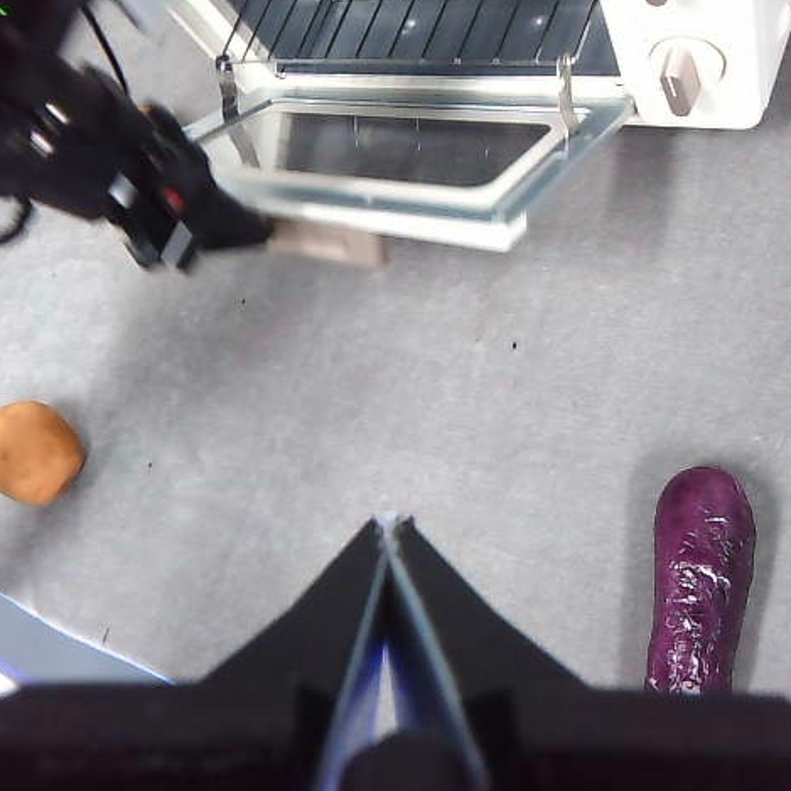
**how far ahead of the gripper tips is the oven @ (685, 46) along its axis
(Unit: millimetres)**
286 mm more.

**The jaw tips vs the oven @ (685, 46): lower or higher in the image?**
In the image, the jaw tips appear lower than the oven @ (685, 46).

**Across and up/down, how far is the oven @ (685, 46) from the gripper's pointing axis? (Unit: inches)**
The gripper should go 5.5 in to the right and 3.7 in up.

